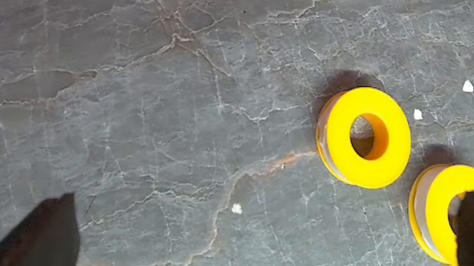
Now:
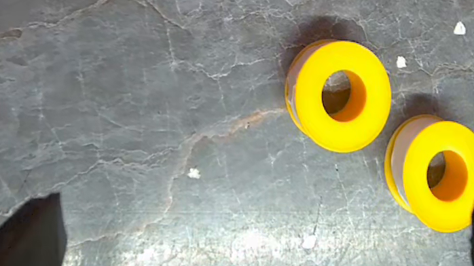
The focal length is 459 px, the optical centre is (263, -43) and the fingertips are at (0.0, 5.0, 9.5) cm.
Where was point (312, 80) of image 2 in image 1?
[341, 118]
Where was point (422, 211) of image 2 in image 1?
[446, 250]
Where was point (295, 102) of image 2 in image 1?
[325, 141]
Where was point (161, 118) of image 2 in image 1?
[209, 155]
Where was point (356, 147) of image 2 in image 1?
[383, 184]
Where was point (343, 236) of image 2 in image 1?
out of view
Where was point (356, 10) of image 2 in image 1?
[376, 66]
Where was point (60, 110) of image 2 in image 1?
[123, 143]
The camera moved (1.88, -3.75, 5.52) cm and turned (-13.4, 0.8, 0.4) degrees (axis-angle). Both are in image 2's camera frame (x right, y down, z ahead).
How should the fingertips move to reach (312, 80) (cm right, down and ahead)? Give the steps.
Match in image 1: (341, 118)
Lens distortion: small
Without the rotation = (341, 118) rotated by (13.4, -0.8, -0.4) degrees = (331, 4)
Shift in y = 4 - 80 = -76 px
Pixels from centre = 4 - (-43) = 47 px
Depth = (focal length · move down - pixels from centre · move ahead) / shift = (459 · (-3.75) - 47 · 5.52) / (-76) = (-1721.25 - 259.44) / (-76) = -1980.69 / (-76) = 26.1 cm
Right of the camera ≈ 2.8 cm
Down from the camera ≈ 6.5 cm
Offset = (right, down, depth) - fingertips = (2.8, 6.5, 26.1) - (0.0, 5.0, 9.5) = (2.8, 1.5, 16.6) cm
Between the fingers? no
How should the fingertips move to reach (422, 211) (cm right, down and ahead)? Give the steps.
Match in image 1: (446, 250)
Lens distortion: small
Without the rotation = (446, 250) rotated by (13.4, -0.8, -0.4) degrees = (421, 114)
Shift in y = 114 - 211 = -97 px
Pixels from centre = 114 - (-43) = 157 px
Depth = (focal length · move down - pixels from centre · move ahead) / shift = (459 · (-3.75) - 157 · 5.52) / (-97) = (-1721.25 - 866.64) / (-97) = -2587.89 / (-97) = 26.7 cm
Right of the camera ≈ 9.3 cm
Down from the camera ≈ 13.9 cm
Offset = (right, down, depth) - fingertips = (9.3, 13.9, 26.7) - (0.0, 5.0, 9.5) = (9.3, 8.9, 17.2) cm
Between the fingers? no
